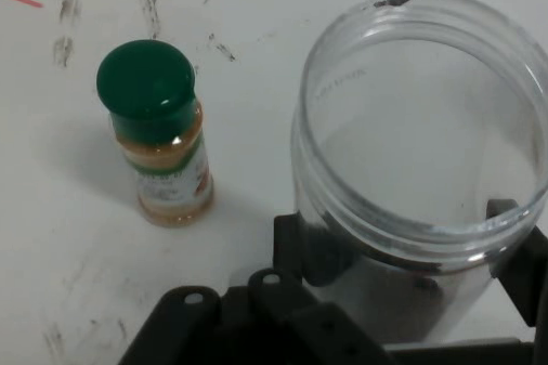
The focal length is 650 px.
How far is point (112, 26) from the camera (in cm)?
38.8
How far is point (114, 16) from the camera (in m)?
0.39
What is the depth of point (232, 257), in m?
0.32
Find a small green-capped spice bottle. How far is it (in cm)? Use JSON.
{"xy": [145, 78], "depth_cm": 24.7}
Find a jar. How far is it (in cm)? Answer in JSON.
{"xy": [386, 242], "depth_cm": 15.4}
